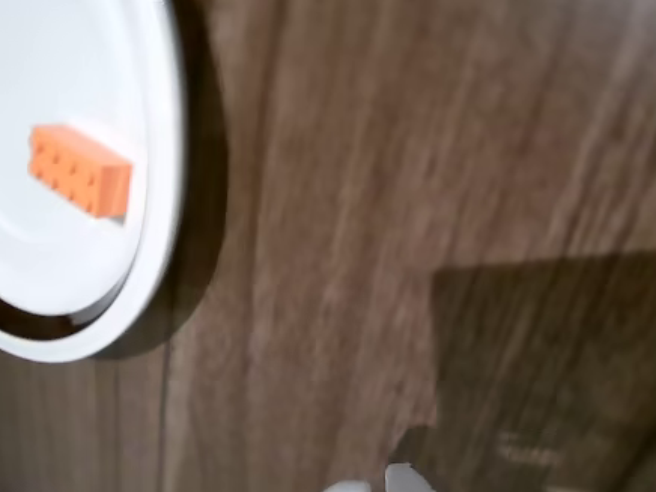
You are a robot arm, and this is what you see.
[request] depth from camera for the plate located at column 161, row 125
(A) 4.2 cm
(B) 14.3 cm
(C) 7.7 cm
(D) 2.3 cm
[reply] B
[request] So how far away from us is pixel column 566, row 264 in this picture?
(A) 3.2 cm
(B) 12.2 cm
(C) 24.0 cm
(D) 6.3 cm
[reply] B
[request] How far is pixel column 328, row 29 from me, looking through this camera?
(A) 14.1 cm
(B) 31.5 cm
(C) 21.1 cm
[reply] A
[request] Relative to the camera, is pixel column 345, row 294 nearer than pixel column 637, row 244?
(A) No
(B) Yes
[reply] A
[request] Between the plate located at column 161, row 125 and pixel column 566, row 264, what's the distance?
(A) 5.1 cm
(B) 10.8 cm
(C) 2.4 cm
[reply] B
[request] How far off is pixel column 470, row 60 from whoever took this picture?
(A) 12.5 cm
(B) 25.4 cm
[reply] A
